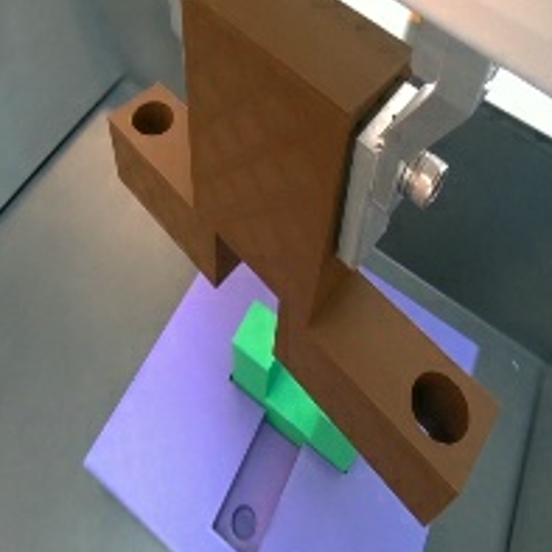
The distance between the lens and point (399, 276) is 18.4 in.
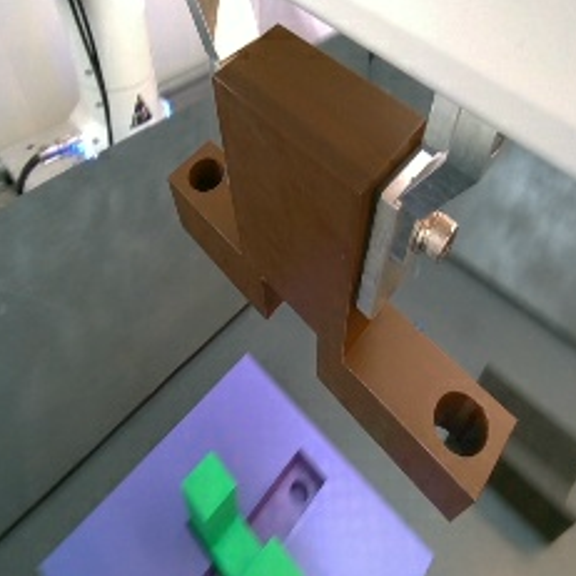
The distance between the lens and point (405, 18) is 2.8 in.
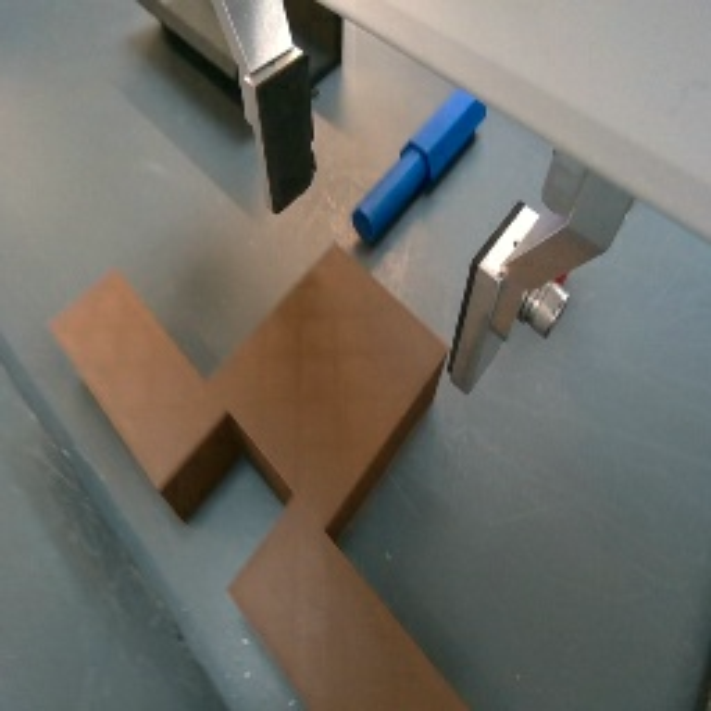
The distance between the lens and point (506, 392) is 7.6 in.
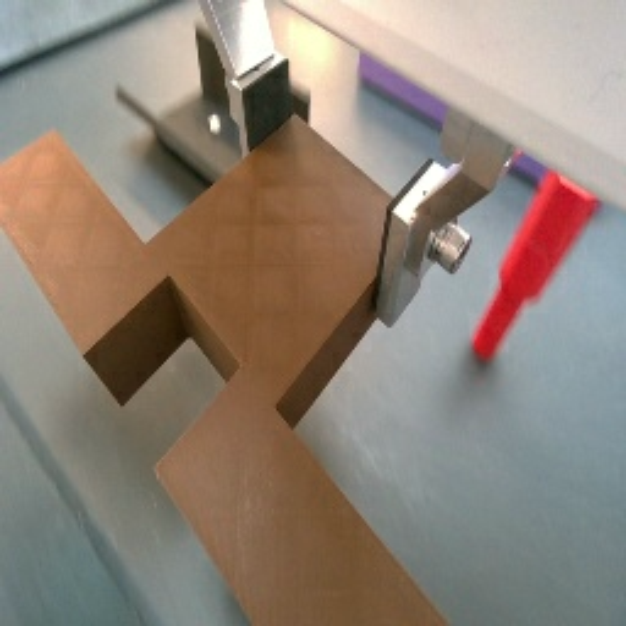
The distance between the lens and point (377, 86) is 14.6 in.
